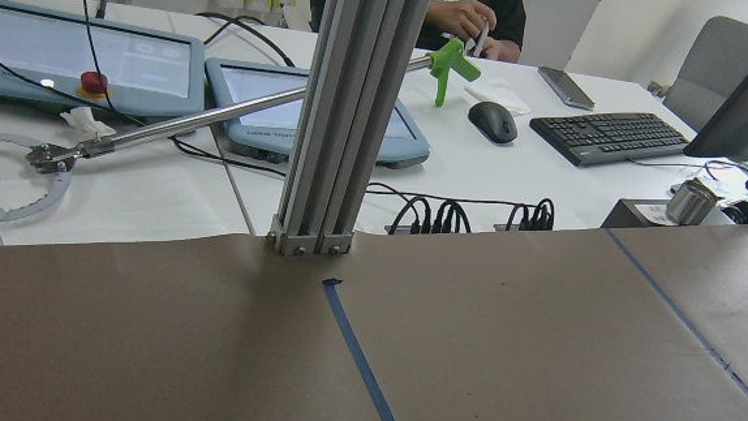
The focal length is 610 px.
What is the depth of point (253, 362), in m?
0.441
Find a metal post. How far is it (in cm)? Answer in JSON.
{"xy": [372, 24], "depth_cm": 40.2}
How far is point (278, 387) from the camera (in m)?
0.432
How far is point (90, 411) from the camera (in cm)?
37.3
